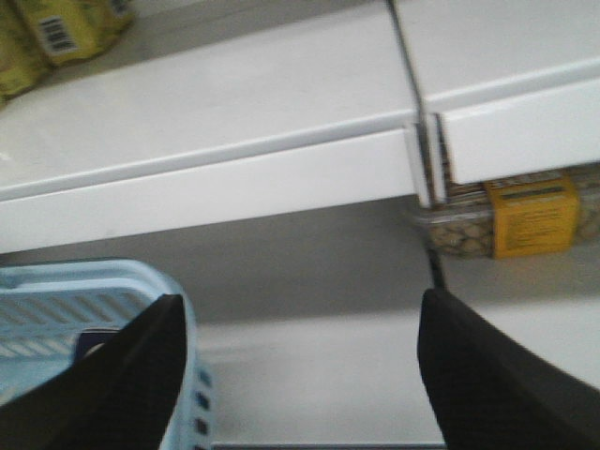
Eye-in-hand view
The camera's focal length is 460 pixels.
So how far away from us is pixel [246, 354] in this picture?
49.3cm or so.
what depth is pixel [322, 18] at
Close to 33.0cm.
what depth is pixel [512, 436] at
I'd say 7.6cm.
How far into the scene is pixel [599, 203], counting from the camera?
Its depth is about 41.1cm.
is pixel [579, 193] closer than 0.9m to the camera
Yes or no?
Yes.
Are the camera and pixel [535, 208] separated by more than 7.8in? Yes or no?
Yes.
